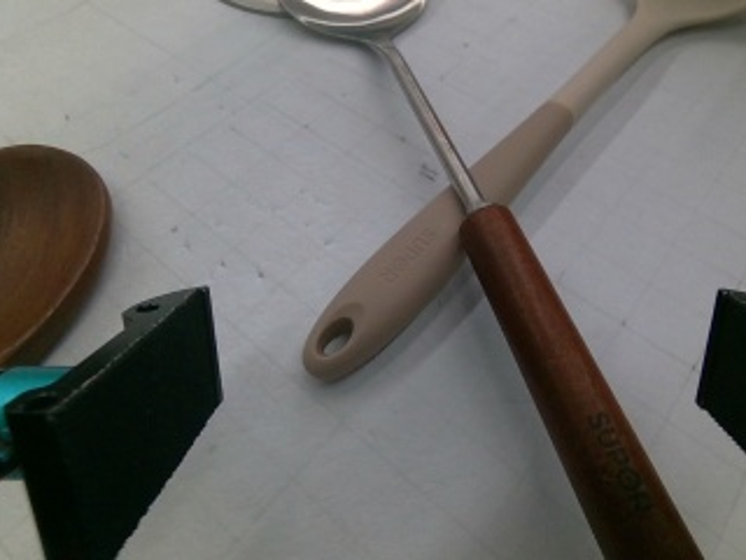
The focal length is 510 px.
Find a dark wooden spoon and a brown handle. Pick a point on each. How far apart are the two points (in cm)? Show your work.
Dark wooden spoon: at (10, 206), depth ≈ 17.7 cm
Brown handle: at (628, 507), depth ≈ 10.4 cm
Gap in the image plane ≈ 20.0 cm
Depth gap = 17.7 - 10.4 = 7.3 cm
Total distance = sqrt(gap in the image plane^2 + depth gap^2) = sqrt(20.0^2 + 7.3^2) = 21.3 cm
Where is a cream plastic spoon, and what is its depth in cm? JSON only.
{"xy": [406, 274], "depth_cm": 15.3}
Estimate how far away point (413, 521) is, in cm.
13.1
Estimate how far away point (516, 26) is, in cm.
24.9
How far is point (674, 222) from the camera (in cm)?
18.3
